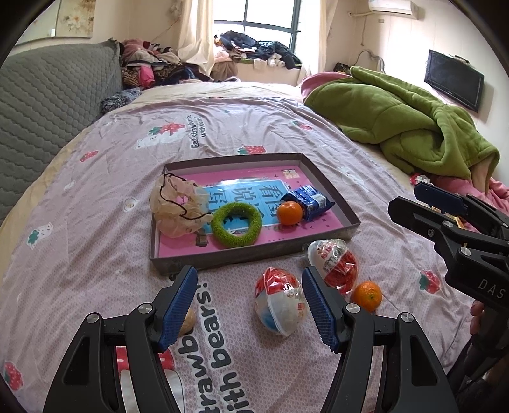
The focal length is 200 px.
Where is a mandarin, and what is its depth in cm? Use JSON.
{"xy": [289, 213], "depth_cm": 27.9}
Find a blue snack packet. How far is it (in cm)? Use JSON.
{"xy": [307, 199], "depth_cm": 30.1}
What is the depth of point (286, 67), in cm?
217.9
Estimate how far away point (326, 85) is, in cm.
67.5
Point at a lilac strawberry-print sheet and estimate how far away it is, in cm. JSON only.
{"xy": [105, 203], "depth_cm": 29.4}
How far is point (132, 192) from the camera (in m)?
0.318
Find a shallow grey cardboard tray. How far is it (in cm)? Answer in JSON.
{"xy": [331, 191], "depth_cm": 33.7}
